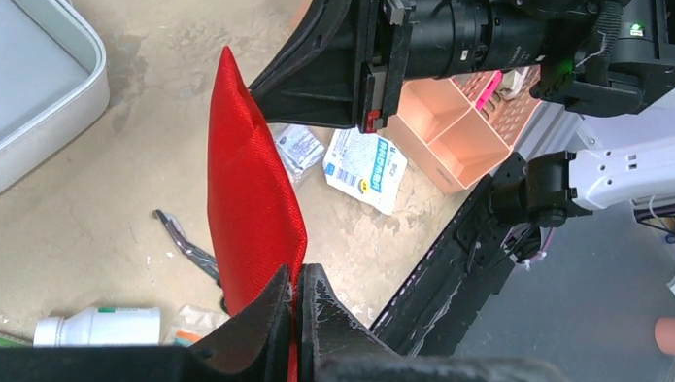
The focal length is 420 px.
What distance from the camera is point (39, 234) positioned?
384 mm

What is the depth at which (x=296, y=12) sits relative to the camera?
0.532 m

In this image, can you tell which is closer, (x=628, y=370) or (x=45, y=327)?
(x=45, y=327)

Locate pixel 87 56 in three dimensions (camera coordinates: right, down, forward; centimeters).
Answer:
(-24.1, -12.9, 39.5)

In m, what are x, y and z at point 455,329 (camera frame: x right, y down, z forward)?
(0.160, 0.187, 0.563)

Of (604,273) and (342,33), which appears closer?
(342,33)

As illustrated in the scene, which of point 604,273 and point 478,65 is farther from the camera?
point 604,273

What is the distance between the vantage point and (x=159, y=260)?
1.400 feet

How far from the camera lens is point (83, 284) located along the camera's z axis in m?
0.392

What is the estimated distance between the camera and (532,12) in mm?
234

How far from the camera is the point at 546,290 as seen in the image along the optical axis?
65.4cm

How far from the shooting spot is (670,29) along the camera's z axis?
0.259 metres

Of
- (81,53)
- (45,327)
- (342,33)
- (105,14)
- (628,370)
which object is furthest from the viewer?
(628,370)

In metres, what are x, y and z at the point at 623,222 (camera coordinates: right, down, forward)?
(0.525, 0.058, 0.776)

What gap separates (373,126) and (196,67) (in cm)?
30.3

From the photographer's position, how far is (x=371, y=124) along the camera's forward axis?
0.898 feet

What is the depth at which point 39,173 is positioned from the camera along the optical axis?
39.5 cm

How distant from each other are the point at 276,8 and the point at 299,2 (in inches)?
1.49

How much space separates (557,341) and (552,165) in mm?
297

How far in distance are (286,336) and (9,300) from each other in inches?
15.60

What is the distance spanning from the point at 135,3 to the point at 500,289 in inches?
23.84

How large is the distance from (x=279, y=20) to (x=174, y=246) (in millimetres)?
319

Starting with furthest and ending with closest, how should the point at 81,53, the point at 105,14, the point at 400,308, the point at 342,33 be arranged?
the point at 400,308, the point at 105,14, the point at 81,53, the point at 342,33
